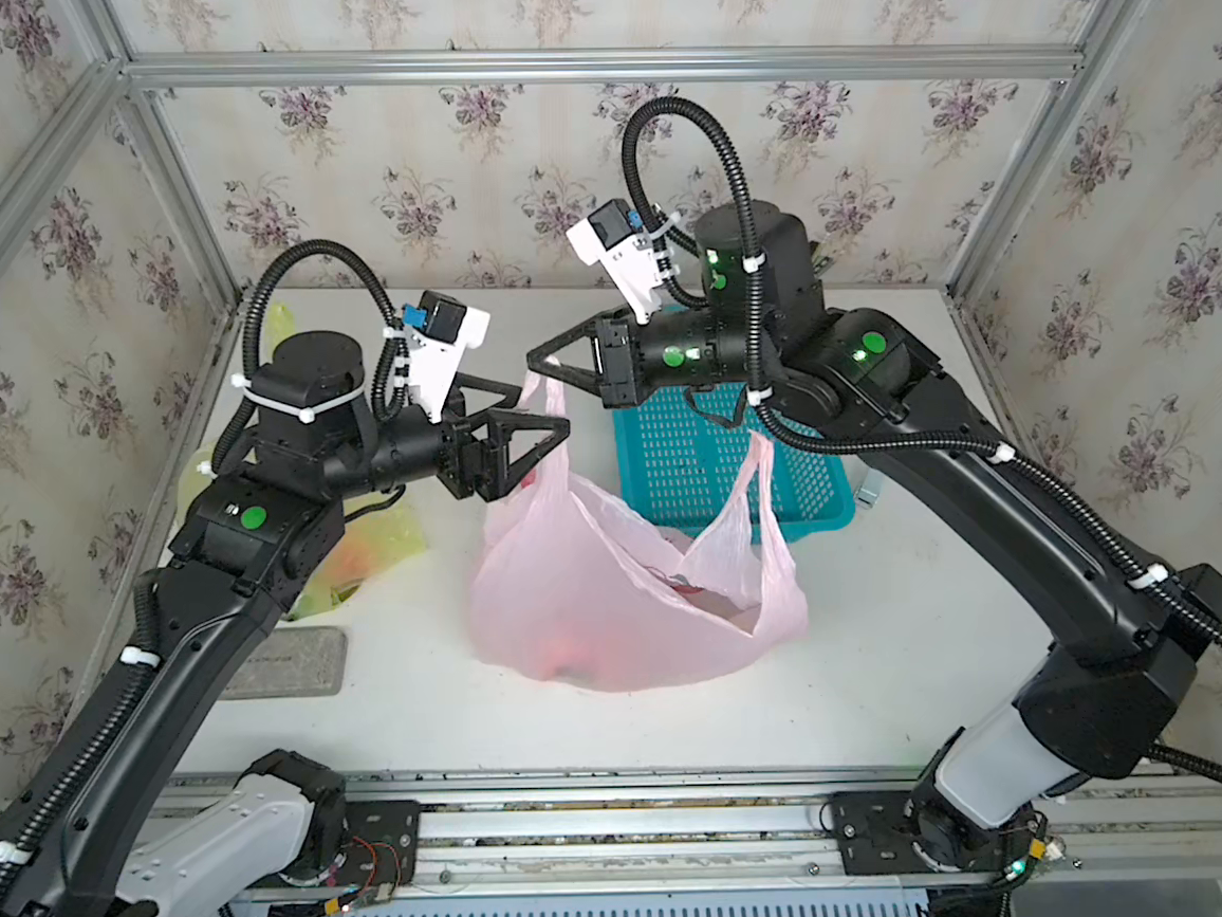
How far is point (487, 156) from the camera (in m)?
1.09
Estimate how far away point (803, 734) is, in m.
0.82
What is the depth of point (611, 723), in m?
0.81
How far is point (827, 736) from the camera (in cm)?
82.2
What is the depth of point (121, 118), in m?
0.97
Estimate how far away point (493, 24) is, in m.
0.95
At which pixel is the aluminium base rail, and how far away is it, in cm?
(489, 837), 75.5 cm
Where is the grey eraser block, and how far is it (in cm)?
(304, 661), 82.0 cm
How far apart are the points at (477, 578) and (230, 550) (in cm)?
27.2
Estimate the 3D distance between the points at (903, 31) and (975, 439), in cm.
70.7
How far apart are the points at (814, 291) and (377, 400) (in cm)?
30.7
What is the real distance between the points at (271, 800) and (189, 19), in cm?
84.9
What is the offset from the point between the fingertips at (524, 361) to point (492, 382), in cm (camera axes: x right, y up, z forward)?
-3.0, -1.8, 3.7
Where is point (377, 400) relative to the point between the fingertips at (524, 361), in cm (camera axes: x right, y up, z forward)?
-9.8, -2.8, -7.6
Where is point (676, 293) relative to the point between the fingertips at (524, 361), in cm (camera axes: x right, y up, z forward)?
11.5, 5.0, -4.4
